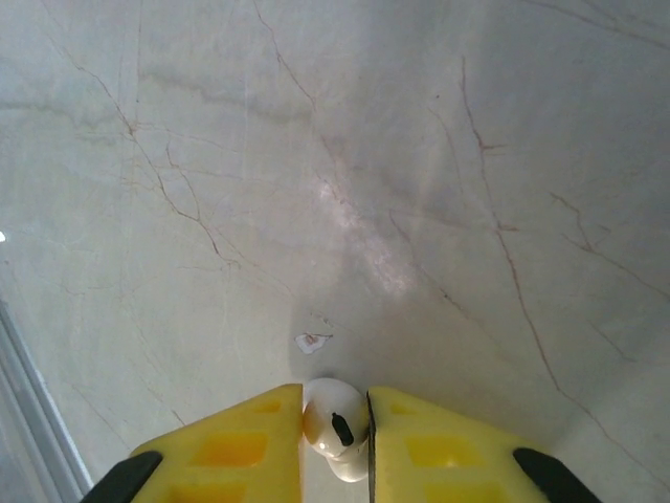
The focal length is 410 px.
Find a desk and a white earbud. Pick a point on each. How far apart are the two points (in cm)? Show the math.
Desk: at (209, 157), depth ≈ 11.2 cm
White earbud: at (335, 424), depth ≈ 8.8 cm
Offset across the image ≈ 7.2 cm
Depth offset = 11.2 - 8.8 = 2.4 cm
Straight-line distance = sqrt(offset across the image^2 + depth offset^2) = sqrt(7.2^2 + 2.4^2) = 7.6 cm
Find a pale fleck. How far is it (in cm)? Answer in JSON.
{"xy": [311, 342], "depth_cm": 10.3}
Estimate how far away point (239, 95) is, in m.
0.103
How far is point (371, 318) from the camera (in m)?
0.092
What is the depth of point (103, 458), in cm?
18.2
